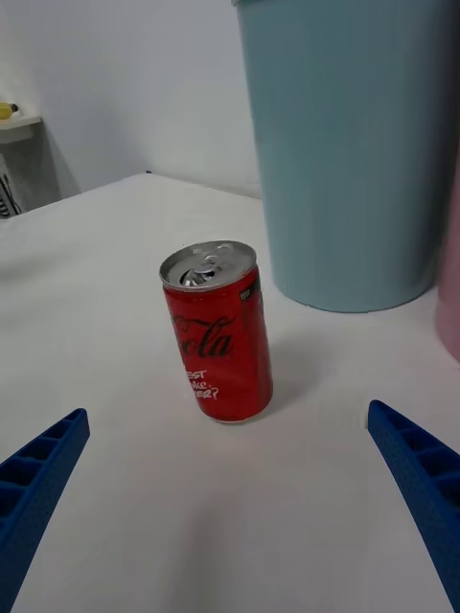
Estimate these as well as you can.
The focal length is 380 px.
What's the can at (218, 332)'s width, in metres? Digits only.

0.049

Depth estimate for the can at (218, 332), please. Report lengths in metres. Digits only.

0.194

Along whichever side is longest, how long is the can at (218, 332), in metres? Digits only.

0.110

